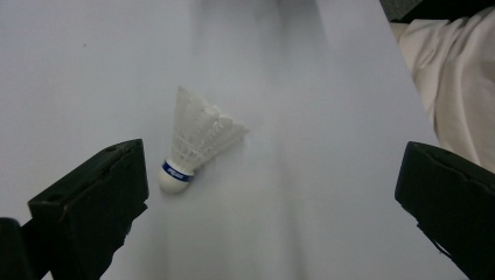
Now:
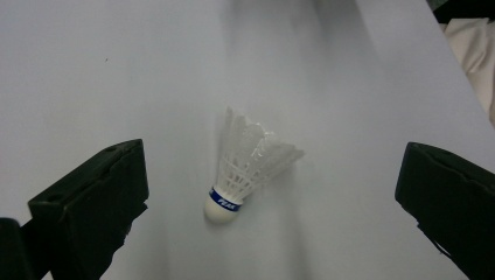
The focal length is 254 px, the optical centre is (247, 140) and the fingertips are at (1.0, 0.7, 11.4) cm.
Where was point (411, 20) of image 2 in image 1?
[365, 18]
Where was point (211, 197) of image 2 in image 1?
[164, 168]
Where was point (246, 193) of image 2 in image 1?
[196, 165]
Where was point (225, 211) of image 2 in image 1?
[175, 180]
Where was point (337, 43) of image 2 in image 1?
[295, 39]
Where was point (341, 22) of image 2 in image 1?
[300, 20]
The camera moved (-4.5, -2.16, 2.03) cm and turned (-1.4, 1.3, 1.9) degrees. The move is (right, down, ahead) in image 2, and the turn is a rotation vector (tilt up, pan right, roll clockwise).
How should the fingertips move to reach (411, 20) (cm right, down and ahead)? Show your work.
Same point in image 1: (365, 18)
Lens distortion: small
Without the rotation = (365, 18) rotated by (1.4, -1.3, -1.9) degrees = (355, 8)
Shift in x = 355 - 411 = -56 px
Pixels from centre = 355 - 247 = 108 px
Depth = (focal length × move right - pixels from centre × move ahead) / shift = (254 × (-4.5) - 108 × 2.03) / (-56) = (-1143 - 219.24) / (-56) = -1362.24 / (-56) = 24.3 cm
Right of the camera ≈ 15.9 cm
Down from the camera ≈ -11.6 cm
From the fingertips = (right, down, depth) - fingertips = (15.9, -11.6, 24.3) - (1.0, 0.7, 11.4) = (14.9, -12.3, 12.9) cm
Between the fingers? no
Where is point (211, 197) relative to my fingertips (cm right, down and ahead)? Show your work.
Same point in image 1: (164, 168)
Lens distortion: small
Without the rotation = (164, 168) rotated by (1.4, -1.3, -1.9) degrees = (159, 165)
Shift in x = 159 - 211 = -52 px
Pixels from centre = 159 - 247 = -88 px
Depth = (focal length × move right - pixels from centre × move ahead) / shift = (254 × (-4.5) - (-88) × 2.03) / (-52) = (-1143 - (-178.64)) / (-52) = -964.36 / (-52) = 18.5 cm
Right of the camera = (x - centre x) × depth / focal length = (211 - 247) × 18.5 / 254 = -2.6 cm
Down from the camera = (y - centre y) × depth / focal length = (197 - 140) × 18.5 / 254 = 4.2 cm
From the fingertips = (right, down, depth) - fingertips = (-2.6, 4.2, 18.5) - (1.0, 0.7, 11.4) = (-3.6, 3.5, 7.1) cm
Between the fingers? no
